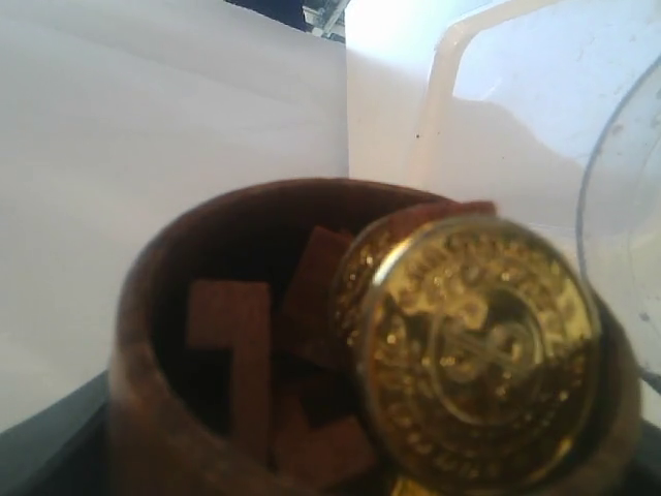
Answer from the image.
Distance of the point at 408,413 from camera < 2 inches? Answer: No
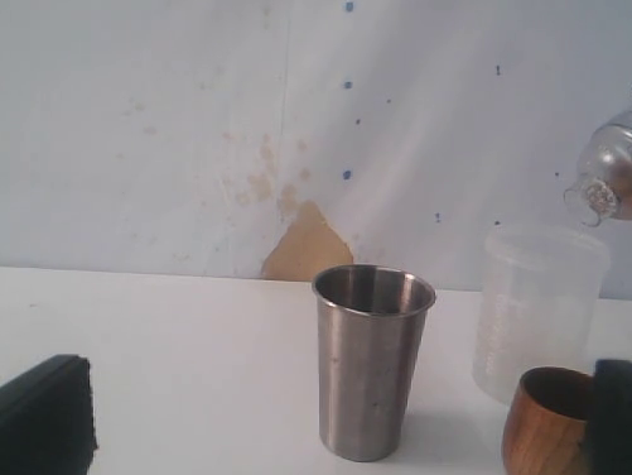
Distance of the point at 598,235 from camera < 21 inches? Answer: No
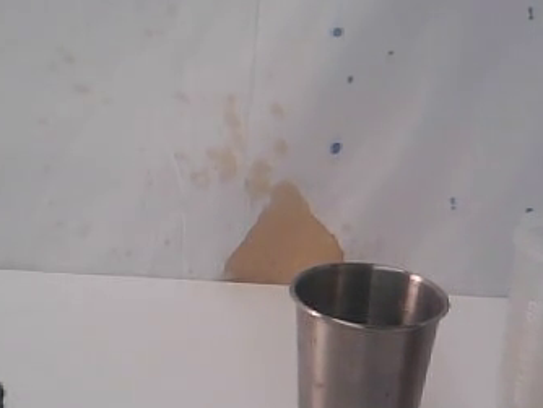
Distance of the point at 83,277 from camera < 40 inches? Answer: Yes
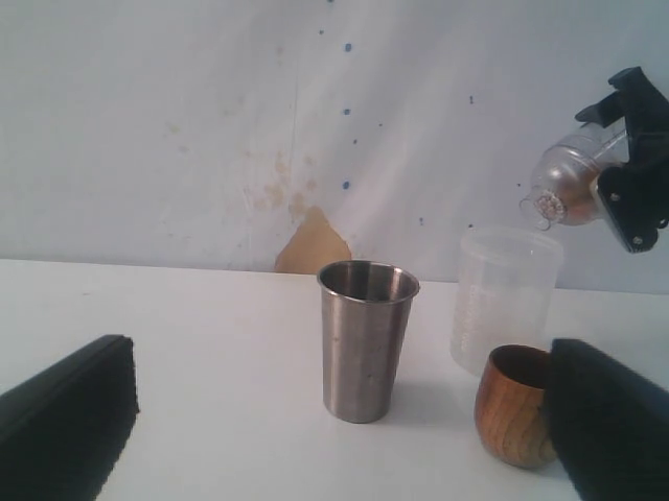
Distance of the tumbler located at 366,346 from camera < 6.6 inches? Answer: No
